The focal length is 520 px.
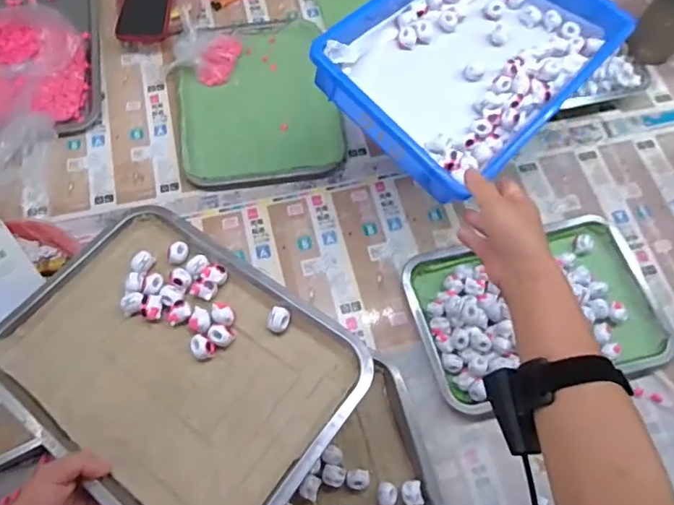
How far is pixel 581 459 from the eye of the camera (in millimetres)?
358

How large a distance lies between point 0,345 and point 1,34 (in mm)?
554

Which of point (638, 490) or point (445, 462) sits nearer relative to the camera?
point (638, 490)

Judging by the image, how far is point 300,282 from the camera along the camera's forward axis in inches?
27.40

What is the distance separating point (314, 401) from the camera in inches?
19.89

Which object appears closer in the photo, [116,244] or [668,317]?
[116,244]

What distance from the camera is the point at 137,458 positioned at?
472mm

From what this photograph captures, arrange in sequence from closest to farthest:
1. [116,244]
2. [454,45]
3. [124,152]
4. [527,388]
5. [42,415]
[527,388], [42,415], [116,244], [454,45], [124,152]

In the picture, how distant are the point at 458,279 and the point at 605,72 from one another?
0.410 m

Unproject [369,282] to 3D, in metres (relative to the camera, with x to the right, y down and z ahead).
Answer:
(0.042, 0.041, 0.708)

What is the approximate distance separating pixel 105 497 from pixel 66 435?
74 mm

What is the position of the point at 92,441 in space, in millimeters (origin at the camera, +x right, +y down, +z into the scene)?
(-235, 181, 480)

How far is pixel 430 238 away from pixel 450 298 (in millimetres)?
100

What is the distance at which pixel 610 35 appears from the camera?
0.690 metres

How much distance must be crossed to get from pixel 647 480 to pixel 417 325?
0.356 metres

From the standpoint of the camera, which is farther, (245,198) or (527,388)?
(245,198)

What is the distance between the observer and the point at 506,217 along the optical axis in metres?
0.467

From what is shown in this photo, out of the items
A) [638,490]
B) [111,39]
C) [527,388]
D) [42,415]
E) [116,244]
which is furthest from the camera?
[111,39]

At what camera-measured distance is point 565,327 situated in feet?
1.333

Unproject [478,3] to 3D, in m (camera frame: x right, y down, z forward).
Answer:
(0.188, -0.335, 0.711)

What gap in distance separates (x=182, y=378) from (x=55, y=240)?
0.312 metres

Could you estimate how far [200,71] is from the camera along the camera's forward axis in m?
0.792

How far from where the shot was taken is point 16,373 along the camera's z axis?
20.30 inches
